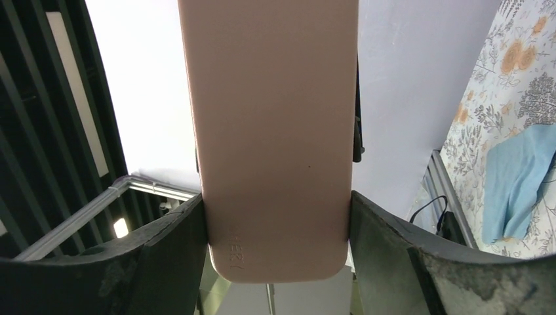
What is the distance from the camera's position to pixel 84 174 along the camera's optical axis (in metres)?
2.236

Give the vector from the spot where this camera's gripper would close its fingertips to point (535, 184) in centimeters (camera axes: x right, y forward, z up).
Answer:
(27.0, 14.7, -0.6)

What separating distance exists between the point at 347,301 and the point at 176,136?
82.80 inches

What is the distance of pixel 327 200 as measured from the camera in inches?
5.00

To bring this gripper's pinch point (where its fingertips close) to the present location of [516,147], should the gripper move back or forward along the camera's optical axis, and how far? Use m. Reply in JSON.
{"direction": "forward", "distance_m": 0.195}

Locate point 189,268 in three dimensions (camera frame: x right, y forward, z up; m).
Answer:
(-0.035, 0.110, -0.042)

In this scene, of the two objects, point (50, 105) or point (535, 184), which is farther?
point (50, 105)

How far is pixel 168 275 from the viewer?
0.090 metres

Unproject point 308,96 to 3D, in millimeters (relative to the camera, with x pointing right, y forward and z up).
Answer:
(11, 113, 26)

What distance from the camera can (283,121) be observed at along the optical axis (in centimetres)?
11.6

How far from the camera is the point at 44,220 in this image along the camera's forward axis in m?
2.035

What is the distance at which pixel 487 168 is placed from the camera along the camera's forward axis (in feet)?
1.327

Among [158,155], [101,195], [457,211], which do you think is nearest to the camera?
[457,211]

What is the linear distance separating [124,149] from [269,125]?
95.3cm

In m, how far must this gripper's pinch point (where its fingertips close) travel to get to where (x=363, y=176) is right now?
0.629

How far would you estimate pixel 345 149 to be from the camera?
0.121 m

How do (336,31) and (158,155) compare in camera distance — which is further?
(158,155)

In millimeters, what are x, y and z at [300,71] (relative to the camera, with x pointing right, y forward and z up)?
(8, 110, 35)

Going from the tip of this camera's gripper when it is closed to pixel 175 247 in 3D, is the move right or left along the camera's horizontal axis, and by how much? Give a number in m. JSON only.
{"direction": "left", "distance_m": 0.035}

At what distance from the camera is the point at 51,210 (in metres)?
2.098

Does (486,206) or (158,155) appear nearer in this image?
(486,206)

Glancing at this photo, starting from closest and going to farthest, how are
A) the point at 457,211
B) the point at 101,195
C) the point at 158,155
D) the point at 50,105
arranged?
the point at 457,211 < the point at 158,155 < the point at 101,195 < the point at 50,105

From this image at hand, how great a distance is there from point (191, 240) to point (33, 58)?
2247 mm

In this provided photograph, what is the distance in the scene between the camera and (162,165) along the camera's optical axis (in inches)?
35.77

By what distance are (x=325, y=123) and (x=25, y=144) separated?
7.817ft

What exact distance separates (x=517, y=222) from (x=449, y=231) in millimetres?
165

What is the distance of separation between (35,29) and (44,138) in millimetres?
700
